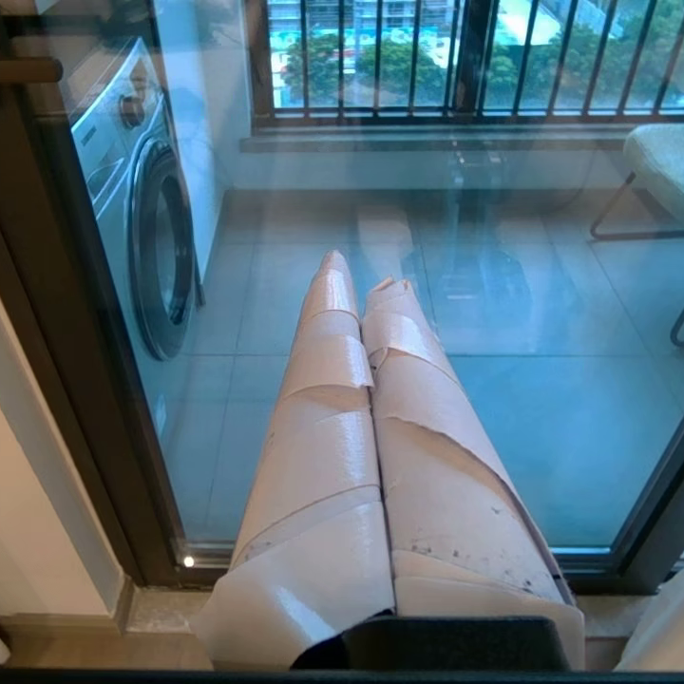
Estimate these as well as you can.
### please estimate depth for the black railing
(Unit: cm) Round it.
60

### Let's figure out how wide the washing machine is. (Unit: cm) Round it.
11

